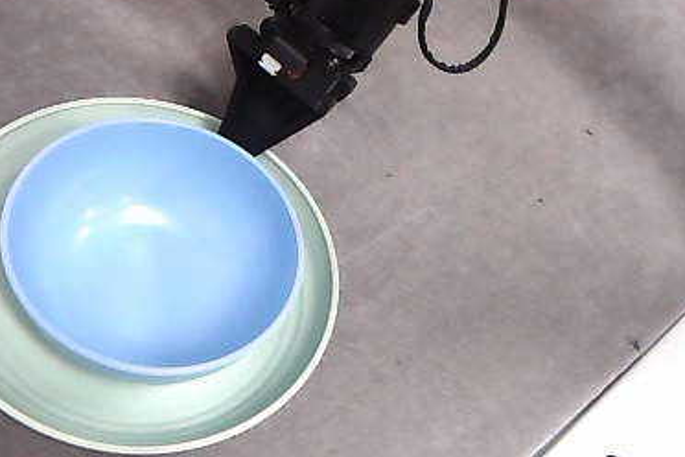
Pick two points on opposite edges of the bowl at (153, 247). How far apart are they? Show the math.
Real span ~ 14.1 cm
Edges: (2, 249), (301, 249)
Span in the image = 301 - 2 = 299 px
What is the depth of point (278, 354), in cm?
41.5
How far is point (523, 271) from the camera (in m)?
0.502
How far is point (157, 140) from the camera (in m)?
0.430
